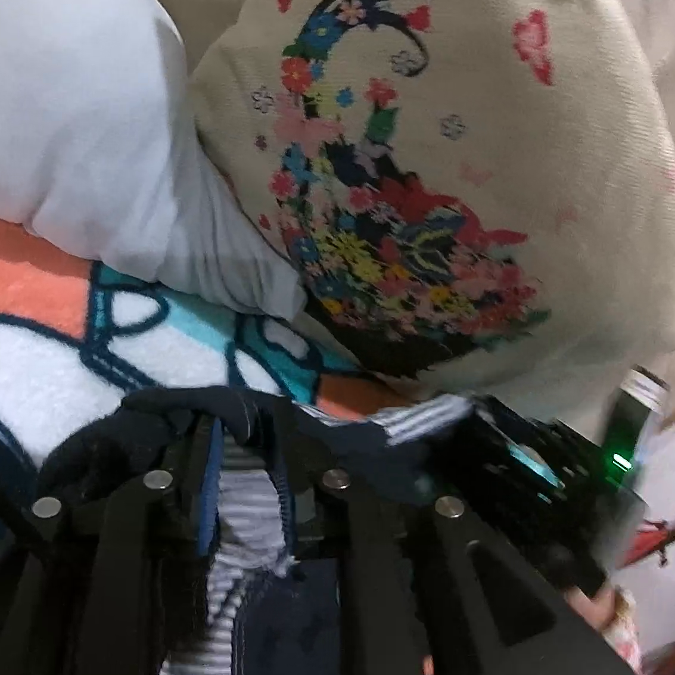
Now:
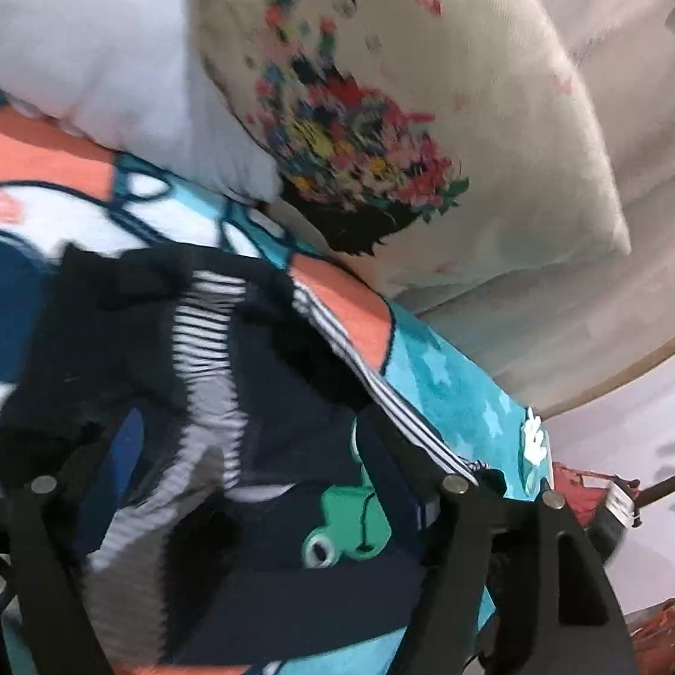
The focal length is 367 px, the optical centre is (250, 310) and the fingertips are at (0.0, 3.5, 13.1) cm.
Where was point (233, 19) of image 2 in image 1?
[236, 79]
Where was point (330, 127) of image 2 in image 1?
[379, 246]
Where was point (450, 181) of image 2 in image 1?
[528, 312]
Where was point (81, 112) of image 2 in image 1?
[39, 216]
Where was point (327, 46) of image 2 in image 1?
[381, 126]
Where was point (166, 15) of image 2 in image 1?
[141, 74]
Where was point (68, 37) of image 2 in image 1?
[9, 120]
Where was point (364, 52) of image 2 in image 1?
[437, 138]
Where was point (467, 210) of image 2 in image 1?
[540, 338]
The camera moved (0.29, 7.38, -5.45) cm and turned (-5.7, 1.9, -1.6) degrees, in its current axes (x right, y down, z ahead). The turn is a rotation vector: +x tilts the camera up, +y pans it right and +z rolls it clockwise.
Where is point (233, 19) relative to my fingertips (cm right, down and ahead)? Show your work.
In image 1: (236, 79)
Lens distortion: too large to triangulate
Depth by eye ≈ 19.3 cm
Right of the camera ≈ -1.1 cm
Down from the camera ≈ -20.0 cm
Offset = (right, down, depth) - fingertips = (-1.1, -20.0, 19.3) - (0.0, 3.5, 13.1) = (-1.1, -23.5, 6.2) cm
Would closing now pinch that exact spot? no
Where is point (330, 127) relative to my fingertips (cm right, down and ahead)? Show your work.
In image 1: (379, 246)
Lens distortion: too large to triangulate
Depth by eye ≈ 21.0 cm
Right of the camera ≈ 5.1 cm
Down from the camera ≈ -11.7 cm
Offset = (right, down, depth) - fingertips = (5.1, -11.7, 21.0) - (0.0, 3.5, 13.1) = (5.1, -15.2, 7.9) cm
Would closing now pinch that exact spot? no
